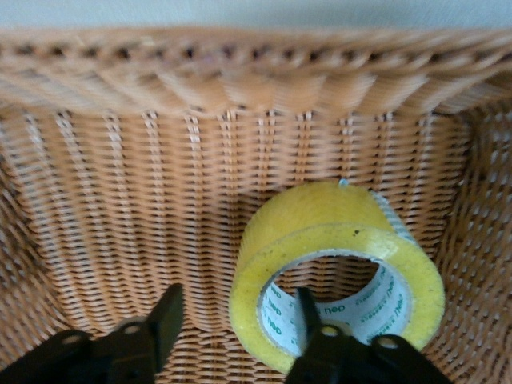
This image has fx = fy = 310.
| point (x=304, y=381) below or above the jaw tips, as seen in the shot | below |
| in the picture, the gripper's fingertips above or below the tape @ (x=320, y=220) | below |
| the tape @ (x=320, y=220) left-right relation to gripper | right |
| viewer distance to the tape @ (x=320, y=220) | 14.9 cm |
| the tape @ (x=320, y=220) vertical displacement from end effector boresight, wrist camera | up: 5.1 cm |
